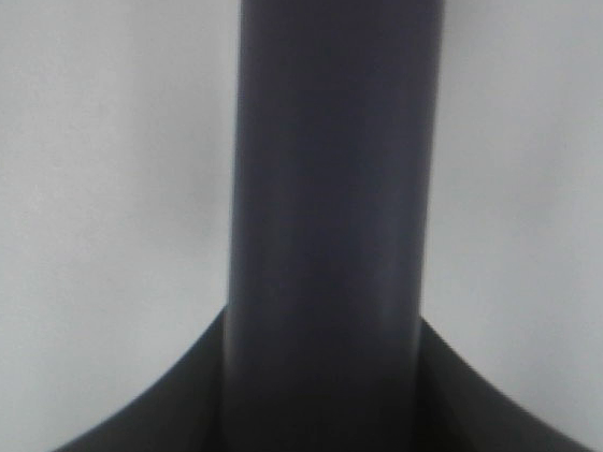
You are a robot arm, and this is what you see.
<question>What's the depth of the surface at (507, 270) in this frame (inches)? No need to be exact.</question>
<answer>About 10 in.</answer>
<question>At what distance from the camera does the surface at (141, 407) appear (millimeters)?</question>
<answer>About 78 mm.</answer>
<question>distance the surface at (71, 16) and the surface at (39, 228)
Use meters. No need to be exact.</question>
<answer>About 0.08 m.</answer>
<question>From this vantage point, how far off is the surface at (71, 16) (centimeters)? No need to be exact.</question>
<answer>About 19 cm.</answer>
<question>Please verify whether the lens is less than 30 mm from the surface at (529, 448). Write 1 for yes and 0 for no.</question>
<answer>0</answer>
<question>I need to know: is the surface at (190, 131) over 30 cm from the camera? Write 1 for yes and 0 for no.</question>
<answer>0</answer>
